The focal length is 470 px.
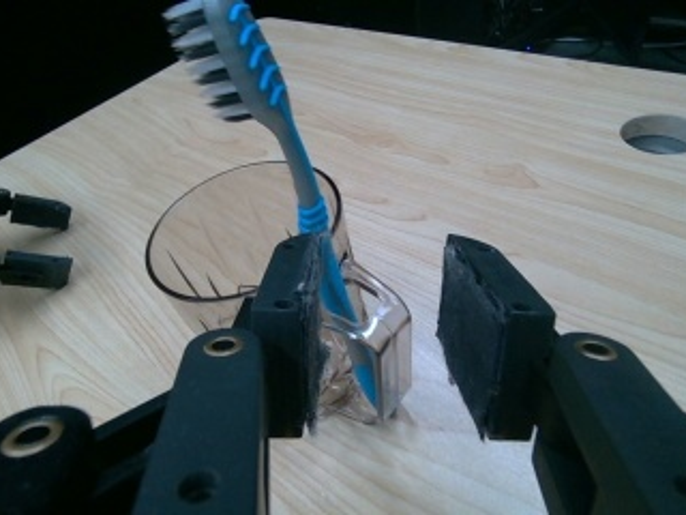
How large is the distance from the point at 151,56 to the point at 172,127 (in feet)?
1.15

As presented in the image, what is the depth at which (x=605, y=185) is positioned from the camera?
0.29 metres

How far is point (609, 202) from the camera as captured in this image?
0.28 m

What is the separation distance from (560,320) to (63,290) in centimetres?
32.4

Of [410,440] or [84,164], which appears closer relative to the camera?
[410,440]

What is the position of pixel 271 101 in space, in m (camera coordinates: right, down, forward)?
(-0.016, -0.036, 0.106)

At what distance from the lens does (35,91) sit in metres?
0.66

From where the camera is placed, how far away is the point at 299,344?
0.247 feet

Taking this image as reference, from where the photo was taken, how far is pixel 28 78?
65.1 cm

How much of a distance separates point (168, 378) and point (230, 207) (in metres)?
0.11

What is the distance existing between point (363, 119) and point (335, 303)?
0.29 metres

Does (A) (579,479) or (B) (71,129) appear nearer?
(A) (579,479)

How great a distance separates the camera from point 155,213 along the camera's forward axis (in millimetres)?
376

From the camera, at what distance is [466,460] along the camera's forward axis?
0.20 metres

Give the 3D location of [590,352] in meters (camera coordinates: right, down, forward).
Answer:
(0.038, 0.014, 0.070)

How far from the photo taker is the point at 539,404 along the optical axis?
77 millimetres

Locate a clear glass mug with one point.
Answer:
[234, 247]

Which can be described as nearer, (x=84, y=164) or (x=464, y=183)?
(x=464, y=183)
